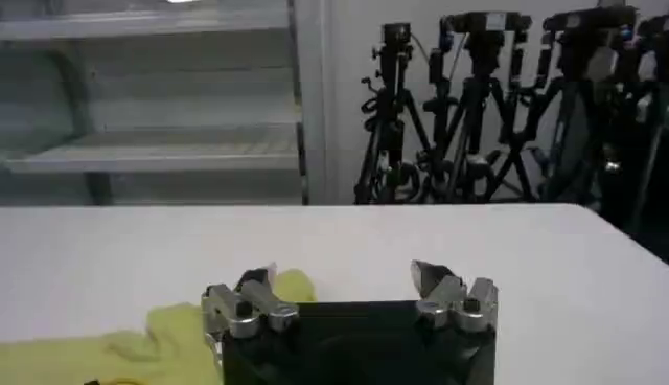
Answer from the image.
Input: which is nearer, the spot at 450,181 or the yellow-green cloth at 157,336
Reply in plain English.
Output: The yellow-green cloth at 157,336 is closer.
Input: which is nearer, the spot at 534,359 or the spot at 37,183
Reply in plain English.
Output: The spot at 534,359 is closer.
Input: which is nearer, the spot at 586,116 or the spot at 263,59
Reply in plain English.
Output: The spot at 586,116 is closer.
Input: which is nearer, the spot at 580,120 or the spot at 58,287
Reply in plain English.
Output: The spot at 58,287 is closer.
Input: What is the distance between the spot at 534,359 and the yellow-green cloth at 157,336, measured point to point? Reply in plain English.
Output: approx 30.7 cm
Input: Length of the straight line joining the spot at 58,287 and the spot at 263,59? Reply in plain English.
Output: About 103.1 cm, straight-line.
